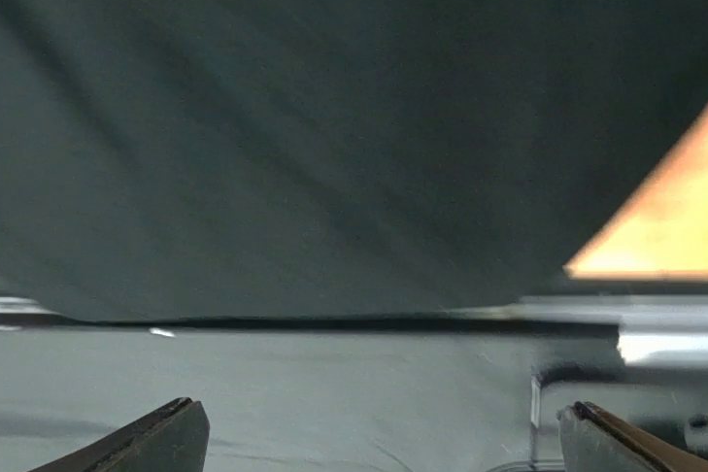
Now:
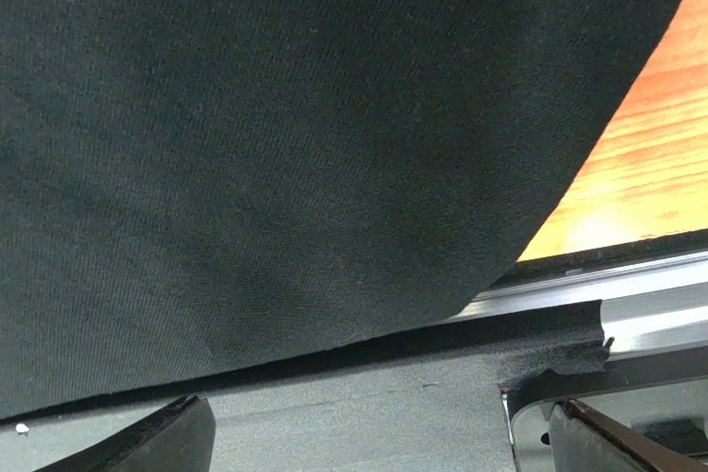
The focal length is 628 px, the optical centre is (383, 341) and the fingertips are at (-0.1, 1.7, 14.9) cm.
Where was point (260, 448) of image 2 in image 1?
[334, 387]
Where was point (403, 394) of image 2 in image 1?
[457, 362]
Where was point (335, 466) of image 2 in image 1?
[389, 415]
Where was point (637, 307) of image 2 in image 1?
[650, 329]
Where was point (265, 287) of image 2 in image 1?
[382, 255]
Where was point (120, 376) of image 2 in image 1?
[254, 304]
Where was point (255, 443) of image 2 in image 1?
[332, 382]
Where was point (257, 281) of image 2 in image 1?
[378, 249]
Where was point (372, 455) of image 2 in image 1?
[420, 410]
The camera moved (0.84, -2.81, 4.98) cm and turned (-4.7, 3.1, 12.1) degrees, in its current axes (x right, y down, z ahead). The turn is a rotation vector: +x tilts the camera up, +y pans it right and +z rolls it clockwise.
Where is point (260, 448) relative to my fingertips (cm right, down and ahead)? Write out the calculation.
Same point in image 1: (334, 387)
Lens distortion: small
Corrected for the turn = (334, 387) rotated by (4.7, -3.1, -12.1) degrees = (305, 349)
Disparity in y = 349 - 448 = -99 px
Pixels from centre = 349 - 341 = 8 px
Depth = (focal length * move down - pixels from centre * move ahead) / disparity = (628 * (-2.81) - 8 * 4.98) / (-99) = (-1764.68 - 39.84) / (-99) = -1804.52 / (-99) = 18.2 cm
Right of the camera = (x - centre x) * depth / focal length = (260 - 383) * 18.2 / 628 = -3.6 cm
Down from the camera = (y - centre y) * depth / focal length = (448 - 341) * 18.2 / 628 = 3.1 cm
Offset = (right, down, depth) - fingertips = (-3.6, 3.1, 18.2) - (-0.1, 1.7, 14.9) = (-3.5, 1.4, 3.3) cm
Between the fingers? no
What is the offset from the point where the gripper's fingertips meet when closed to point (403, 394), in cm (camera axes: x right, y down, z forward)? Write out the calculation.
Same point in image 1: (457, 362)
Lens distortion: small
Corrected for the turn = (457, 362) rotated by (4.7, -3.1, -12.1) degrees = (420, 298)
Disparity in y = 298 - 394 = -96 px
Pixels from centre = 298 - 341 = -43 px
Depth = (focal length * move down - pixels from centre * move ahead) / disparity = (628 * (-2.81) - (-43) * 4.98) / (-96) = (-1764.68 - (-214.14)) / (-96) = -1550.54 / (-96) = 16.2 cm
Right of the camera = (x - centre x) * depth / focal length = (403 - 383) * 16.2 / 628 = 0.5 cm
Down from the camera = (y - centre y) * depth / focal length = (394 - 341) * 16.2 / 628 = 1.4 cm
Offset = (right, down, depth) - fingertips = (0.5, 1.4, 16.2) - (-0.1, 1.7, 14.9) = (0.6, -0.3, 1.3) cm
Between the fingers? maybe
